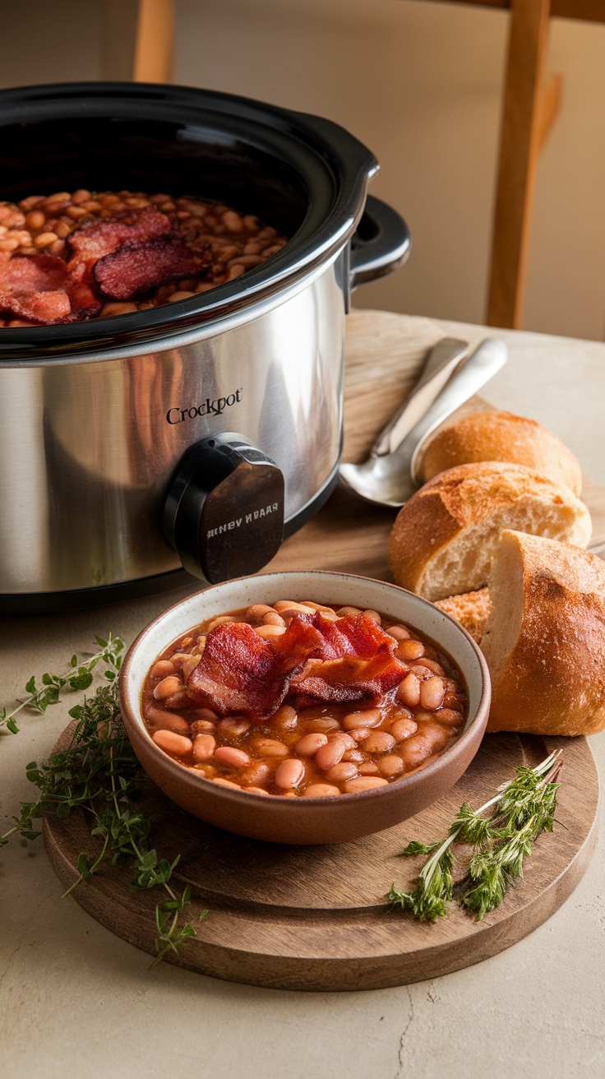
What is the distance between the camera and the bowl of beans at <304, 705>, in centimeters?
72.0 cm.

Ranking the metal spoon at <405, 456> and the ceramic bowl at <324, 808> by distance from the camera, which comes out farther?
The metal spoon.

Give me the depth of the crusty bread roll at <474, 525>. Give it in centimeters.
85.3 cm.

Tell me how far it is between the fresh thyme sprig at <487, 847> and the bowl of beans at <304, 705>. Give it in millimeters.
97 mm.

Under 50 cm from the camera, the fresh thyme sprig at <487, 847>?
No.

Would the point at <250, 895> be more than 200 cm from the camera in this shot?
No.

